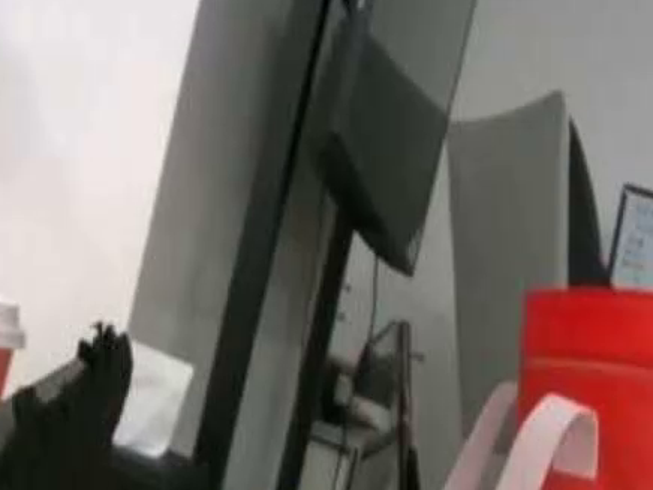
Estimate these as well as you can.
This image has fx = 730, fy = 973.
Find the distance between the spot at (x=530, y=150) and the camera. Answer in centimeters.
167
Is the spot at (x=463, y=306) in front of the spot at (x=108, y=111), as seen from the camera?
No
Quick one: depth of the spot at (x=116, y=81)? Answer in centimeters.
95
